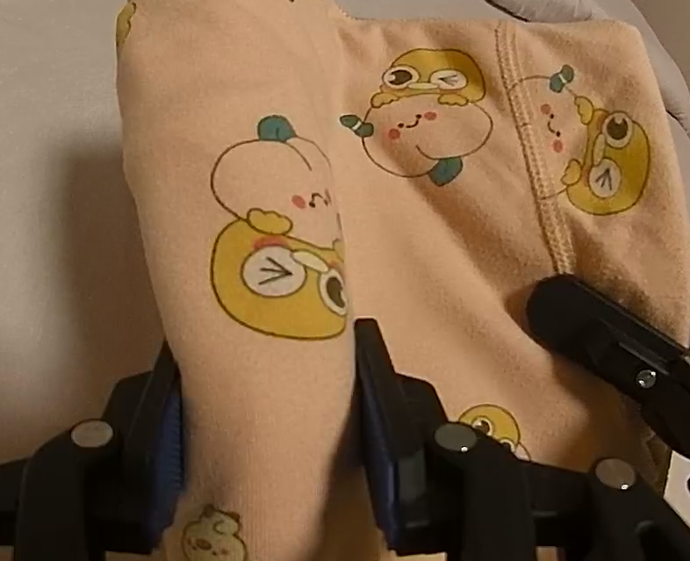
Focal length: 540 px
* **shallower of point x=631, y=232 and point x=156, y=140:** Point x=156, y=140
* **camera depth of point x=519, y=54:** 6 inches
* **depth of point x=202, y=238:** 4 inches
